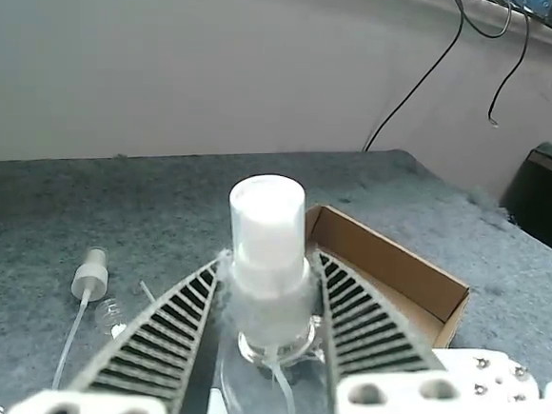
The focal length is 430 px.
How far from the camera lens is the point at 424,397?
0.078 meters

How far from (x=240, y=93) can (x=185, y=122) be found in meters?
0.095

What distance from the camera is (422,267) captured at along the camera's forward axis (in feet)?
1.471

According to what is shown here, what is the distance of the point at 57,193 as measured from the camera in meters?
0.496

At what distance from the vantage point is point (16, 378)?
0.300 meters

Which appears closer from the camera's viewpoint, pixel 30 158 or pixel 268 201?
pixel 268 201

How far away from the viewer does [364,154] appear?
2.762 ft

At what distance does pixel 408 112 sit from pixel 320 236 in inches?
17.89

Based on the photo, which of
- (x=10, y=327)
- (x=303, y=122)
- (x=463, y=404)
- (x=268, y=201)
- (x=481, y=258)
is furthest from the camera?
(x=303, y=122)

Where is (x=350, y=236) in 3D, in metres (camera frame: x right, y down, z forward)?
(0.084, 0.033, 0.488)

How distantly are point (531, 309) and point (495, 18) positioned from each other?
52.6cm

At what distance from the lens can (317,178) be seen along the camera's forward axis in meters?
0.704

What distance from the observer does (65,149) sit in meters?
0.566

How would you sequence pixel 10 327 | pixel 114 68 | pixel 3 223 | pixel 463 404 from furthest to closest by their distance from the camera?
pixel 114 68 → pixel 3 223 → pixel 10 327 → pixel 463 404

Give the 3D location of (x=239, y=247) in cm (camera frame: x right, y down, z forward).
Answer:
(-1.0, 1.1, 11.7)

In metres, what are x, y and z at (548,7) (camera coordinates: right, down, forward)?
(0.502, -0.368, 0.799)

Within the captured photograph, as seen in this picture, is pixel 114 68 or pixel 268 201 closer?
pixel 268 201

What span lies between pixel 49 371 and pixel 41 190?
252 millimetres

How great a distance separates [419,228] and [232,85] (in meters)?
0.348

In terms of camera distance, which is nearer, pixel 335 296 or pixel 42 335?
pixel 335 296

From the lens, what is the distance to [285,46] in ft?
2.098

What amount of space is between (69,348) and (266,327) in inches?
10.26

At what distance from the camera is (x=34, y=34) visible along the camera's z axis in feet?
1.562
